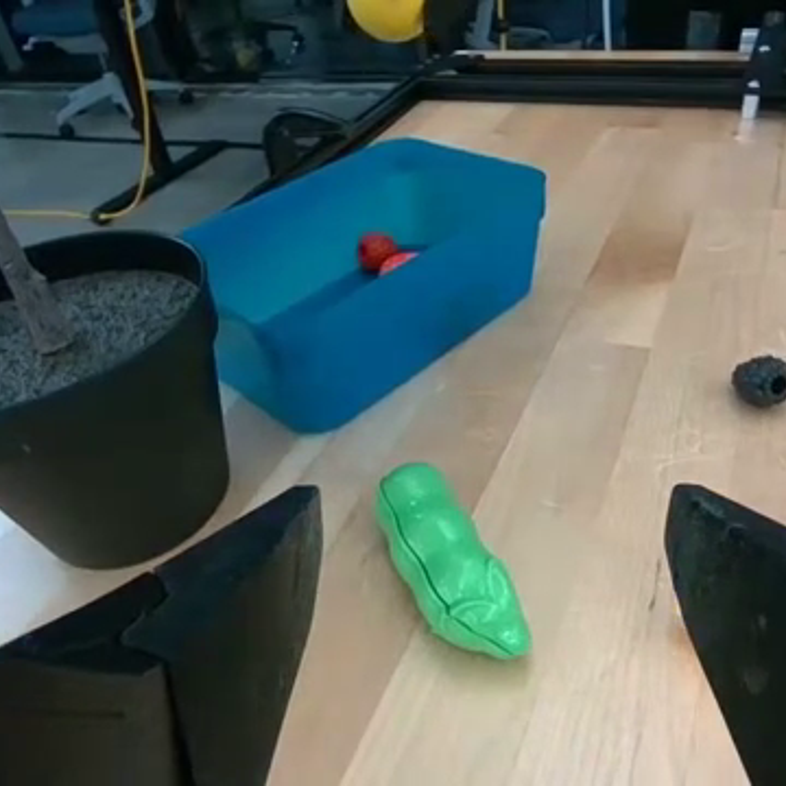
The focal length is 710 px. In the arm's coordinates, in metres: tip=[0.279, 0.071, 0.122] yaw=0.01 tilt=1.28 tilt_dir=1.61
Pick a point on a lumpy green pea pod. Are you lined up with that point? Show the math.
Lumpy green pea pod: at (455, 577)
Going straight down, the gripper lands: below the picture
Gap right in the picture ≈ -0.012 m
Gap up in the picture ≈ 0.073 m
Picture right, in the arm's axes = (cos(yaw), sin(yaw)) = (cos(0.01), sin(0.01)) = (1.000, 0.010)
Picture up, in the arm's axes = (-sin(yaw), cos(yaw)) = (-0.010, 1.000)
Move = gap right * picture right + gap up * picture up = -0.012 * (1.000, 0.010) + 0.073 * (-0.010, 1.000) = (-0.013, 0.073) m
Goal = tip + move = (0.279, 0.071) + (-0.013, 0.073) = (0.266, 0.144) m
Length of the move = sqrt((-0.013)^2 + 0.073^2) = 0.074 m
Lined up (within 0.02 m)? 0.074 >= 0.02, so no
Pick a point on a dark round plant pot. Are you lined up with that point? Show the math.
Dark round plant pot: at (94, 459)
Going straight down, the gripper lands: below the picture
Gap right in the picture ≈ -0.130 m
Gap up in the picture ≈ 0.100 m
Picture right, in the arm's axes = (cos(yaw), sin(yaw)) = (cos(0.01), sin(0.01)) = (1.000, 0.010)
Picture up, in the arm's axes = (-sin(yaw), cos(yaw)) = (-0.010, 1.000)
Move = gap right * picture right + gap up * picture up = -0.130 * (1.000, 0.010) + 0.100 * (-0.010, 1.000) = (-0.131, 0.099) m
Goal = tip + move = (0.279, 0.071) + (-0.131, 0.099) = (0.148, 0.170) m
Length of the move = sqrt((-0.131)^2 + 0.099^2) = 0.164 m
Lined up (within 0.02 m)? 0.164 >= 0.02, so no
